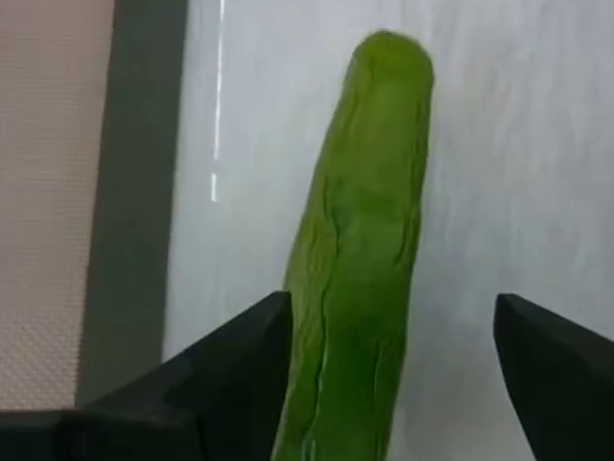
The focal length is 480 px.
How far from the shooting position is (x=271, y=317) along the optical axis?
9.0 centimetres

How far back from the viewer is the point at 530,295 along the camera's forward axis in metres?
0.153

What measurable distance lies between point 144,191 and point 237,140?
3.4 centimetres

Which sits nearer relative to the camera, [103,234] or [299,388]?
[299,388]

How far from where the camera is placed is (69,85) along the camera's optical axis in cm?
16.8

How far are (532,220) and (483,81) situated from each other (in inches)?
2.04

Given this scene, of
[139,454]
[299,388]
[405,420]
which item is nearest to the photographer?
[139,454]

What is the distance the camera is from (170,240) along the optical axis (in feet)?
0.525

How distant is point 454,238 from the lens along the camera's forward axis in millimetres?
156

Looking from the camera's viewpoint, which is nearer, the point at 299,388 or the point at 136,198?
the point at 299,388

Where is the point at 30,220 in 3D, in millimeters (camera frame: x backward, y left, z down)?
(-162, 88, -3)

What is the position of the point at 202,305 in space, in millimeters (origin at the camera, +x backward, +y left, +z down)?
(-157, 33, 24)

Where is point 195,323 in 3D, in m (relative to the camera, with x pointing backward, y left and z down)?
(-0.156, 0.035, 0.029)

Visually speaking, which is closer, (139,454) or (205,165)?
(139,454)

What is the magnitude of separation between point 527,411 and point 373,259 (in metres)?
0.050

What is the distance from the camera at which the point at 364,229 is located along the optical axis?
12.2 centimetres

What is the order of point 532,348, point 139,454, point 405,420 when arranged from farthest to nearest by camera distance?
point 405,420 → point 532,348 → point 139,454

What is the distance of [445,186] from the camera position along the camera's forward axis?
6.26 inches

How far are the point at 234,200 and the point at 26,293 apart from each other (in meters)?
0.071

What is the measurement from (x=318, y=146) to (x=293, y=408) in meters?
0.085

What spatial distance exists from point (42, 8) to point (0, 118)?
4.1cm

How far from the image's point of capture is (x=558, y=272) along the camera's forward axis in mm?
153

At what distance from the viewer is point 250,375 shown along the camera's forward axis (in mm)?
77
